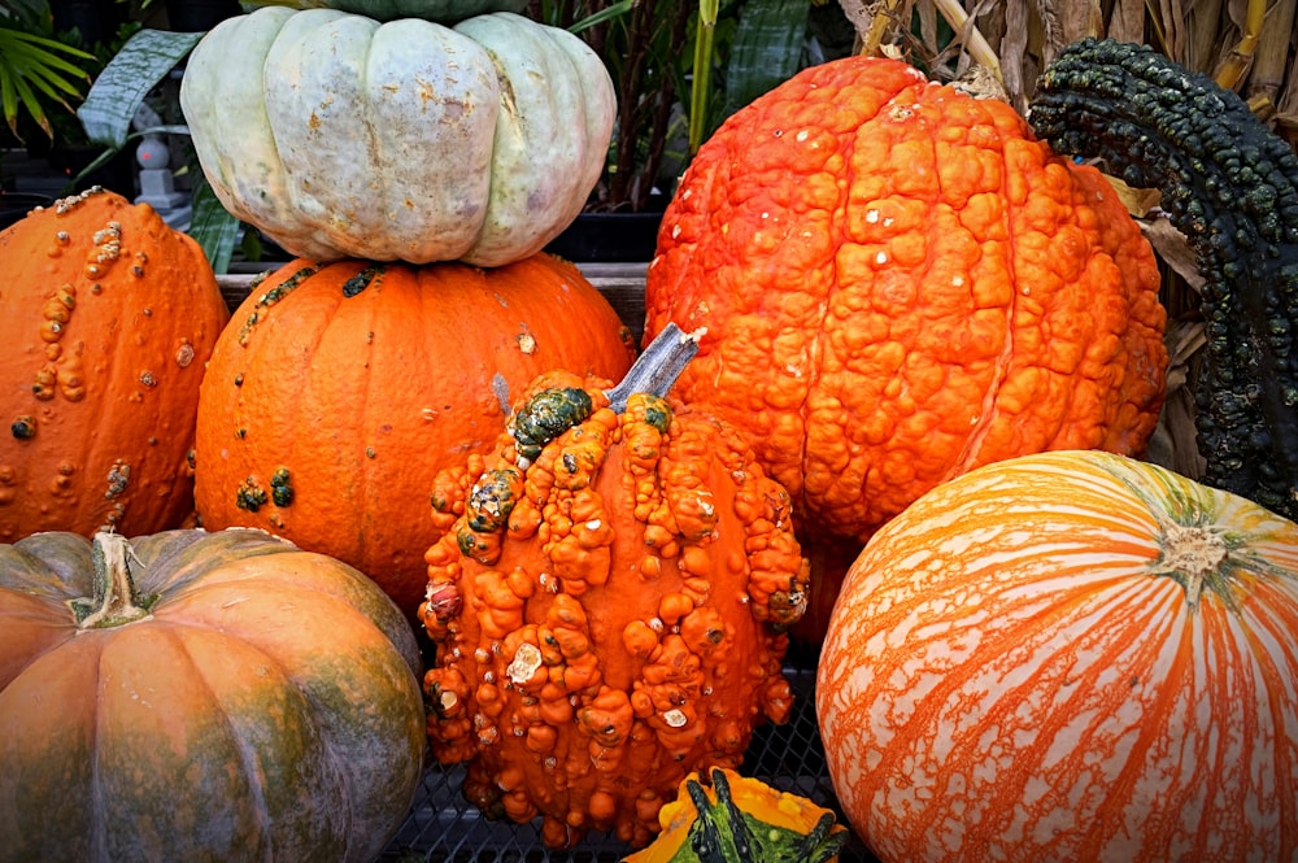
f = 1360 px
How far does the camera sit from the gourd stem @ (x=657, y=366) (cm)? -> 77.6
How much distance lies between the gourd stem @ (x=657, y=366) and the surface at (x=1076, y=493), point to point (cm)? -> 23.8
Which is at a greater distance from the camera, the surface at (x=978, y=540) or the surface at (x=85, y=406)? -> surface at (x=85, y=406)
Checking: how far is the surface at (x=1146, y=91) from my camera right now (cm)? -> 78.7
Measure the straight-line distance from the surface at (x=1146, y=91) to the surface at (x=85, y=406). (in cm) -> 69.0
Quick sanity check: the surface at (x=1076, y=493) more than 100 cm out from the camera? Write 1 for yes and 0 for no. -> 0
